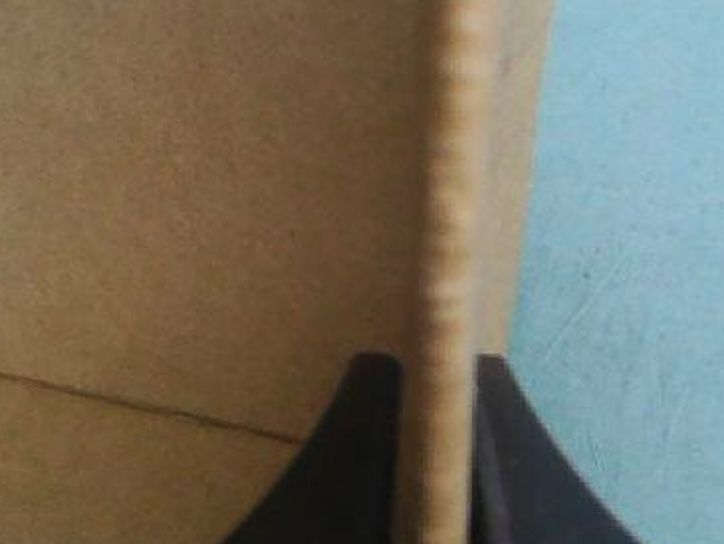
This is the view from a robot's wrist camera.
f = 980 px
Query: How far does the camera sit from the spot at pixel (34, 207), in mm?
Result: ~190 millimeters
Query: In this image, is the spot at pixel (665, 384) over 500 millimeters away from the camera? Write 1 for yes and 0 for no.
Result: 0
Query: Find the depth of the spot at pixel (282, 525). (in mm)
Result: ~84 millimeters
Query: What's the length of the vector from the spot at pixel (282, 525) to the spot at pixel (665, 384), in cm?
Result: ~26.4 centimeters
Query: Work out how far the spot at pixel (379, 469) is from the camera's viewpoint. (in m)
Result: ~0.094 meters
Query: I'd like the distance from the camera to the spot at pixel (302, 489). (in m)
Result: ~0.090 meters
